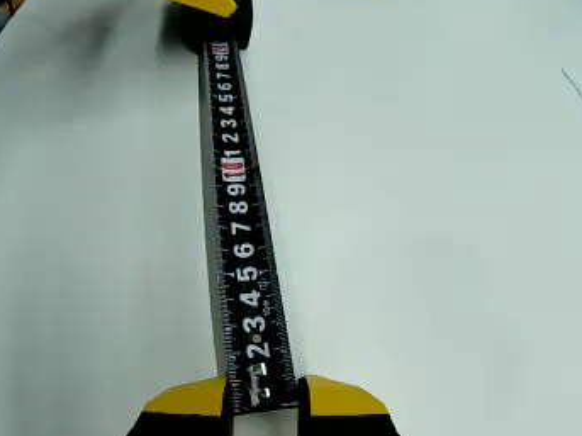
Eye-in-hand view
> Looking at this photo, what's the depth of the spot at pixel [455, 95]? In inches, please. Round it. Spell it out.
nine inches
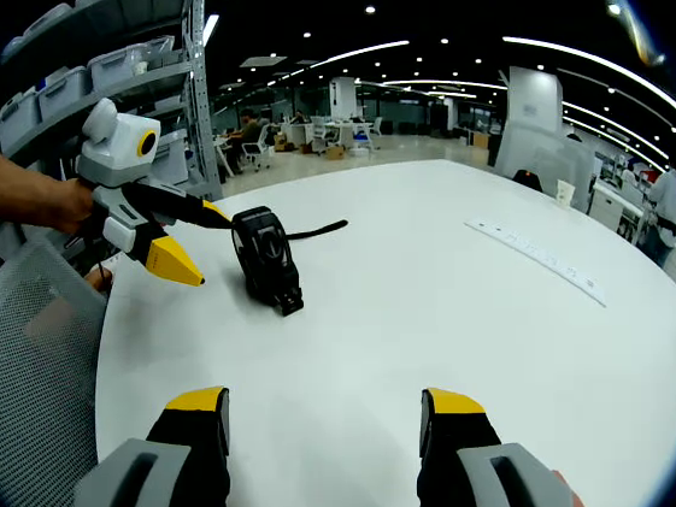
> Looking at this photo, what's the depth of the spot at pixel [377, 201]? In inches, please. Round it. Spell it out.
twenty inches
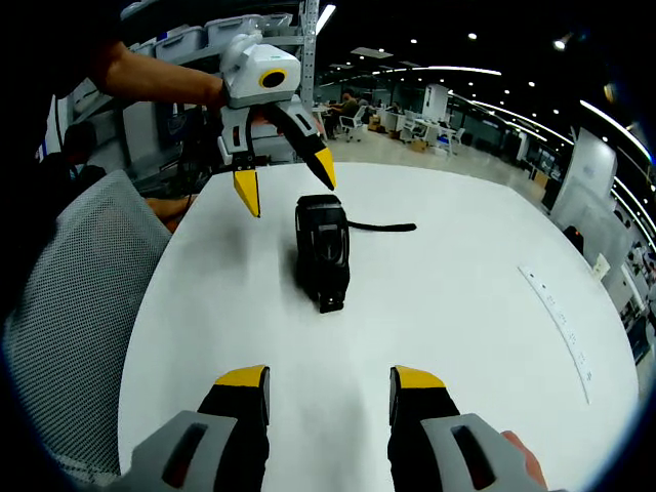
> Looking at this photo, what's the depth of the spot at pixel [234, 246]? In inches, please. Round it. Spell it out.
eleven inches
